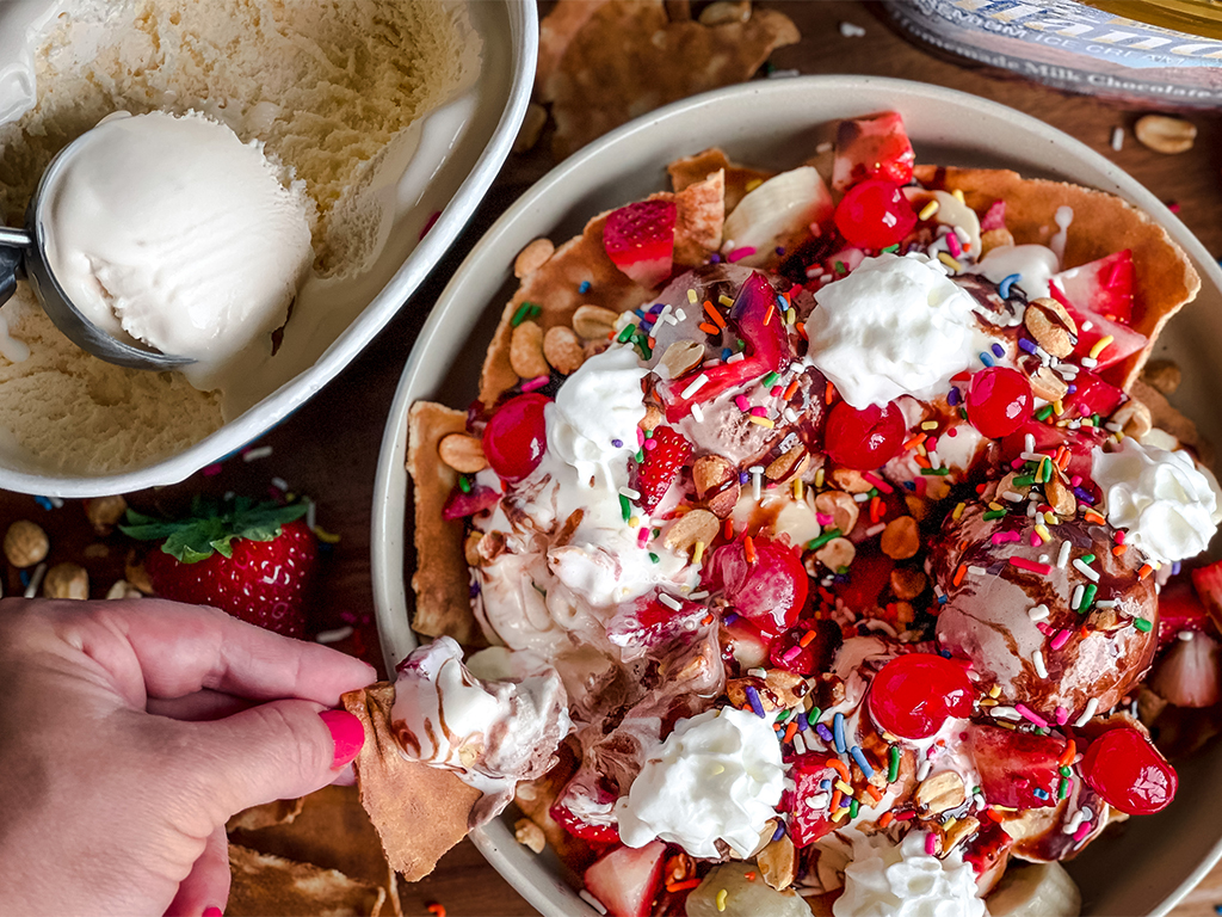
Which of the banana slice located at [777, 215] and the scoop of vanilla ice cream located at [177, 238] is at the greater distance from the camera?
banana slice
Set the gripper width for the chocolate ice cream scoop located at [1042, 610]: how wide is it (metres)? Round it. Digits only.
0.05
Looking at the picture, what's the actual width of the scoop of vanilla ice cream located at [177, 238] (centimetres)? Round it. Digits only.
6
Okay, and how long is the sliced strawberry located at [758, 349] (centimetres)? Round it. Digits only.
4
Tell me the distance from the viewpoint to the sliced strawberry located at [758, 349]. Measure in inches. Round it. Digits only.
11
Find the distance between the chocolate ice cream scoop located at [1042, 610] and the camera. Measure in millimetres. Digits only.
284
